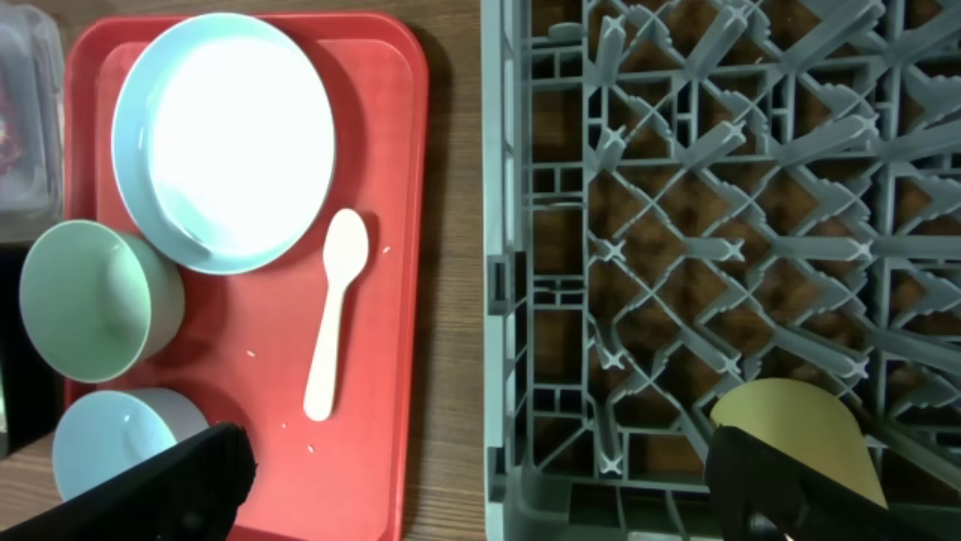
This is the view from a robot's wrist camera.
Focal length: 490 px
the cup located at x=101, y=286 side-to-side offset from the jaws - left 310 mm
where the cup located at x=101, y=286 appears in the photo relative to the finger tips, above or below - above
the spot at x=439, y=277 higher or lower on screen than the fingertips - higher
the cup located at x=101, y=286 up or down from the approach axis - down
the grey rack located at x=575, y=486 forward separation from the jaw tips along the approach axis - 157 mm
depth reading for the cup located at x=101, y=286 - 397 mm
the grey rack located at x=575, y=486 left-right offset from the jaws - right 64 mm
